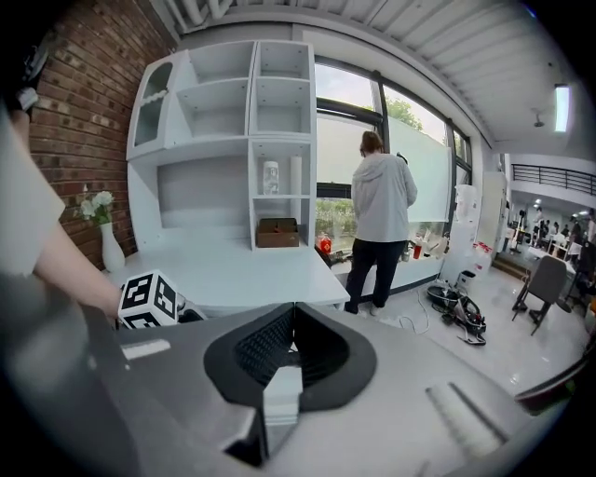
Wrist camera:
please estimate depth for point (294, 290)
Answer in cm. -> The depth is 37 centimetres.
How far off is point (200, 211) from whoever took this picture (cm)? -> 80 centimetres, roughly.
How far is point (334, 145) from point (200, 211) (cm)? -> 132 centimetres or so.
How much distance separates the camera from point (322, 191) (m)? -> Its depth is about 1.22 metres.
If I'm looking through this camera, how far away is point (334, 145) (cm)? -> That's 125 centimetres.
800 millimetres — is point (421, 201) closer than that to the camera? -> Nope
